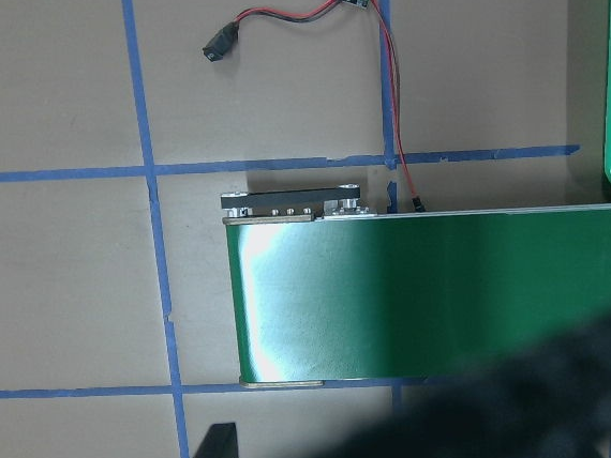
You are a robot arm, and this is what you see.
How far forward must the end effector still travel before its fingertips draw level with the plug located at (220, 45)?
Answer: 12.5 inches
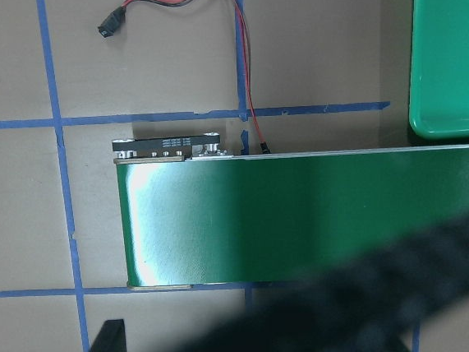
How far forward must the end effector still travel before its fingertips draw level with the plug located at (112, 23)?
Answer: 12.3 inches
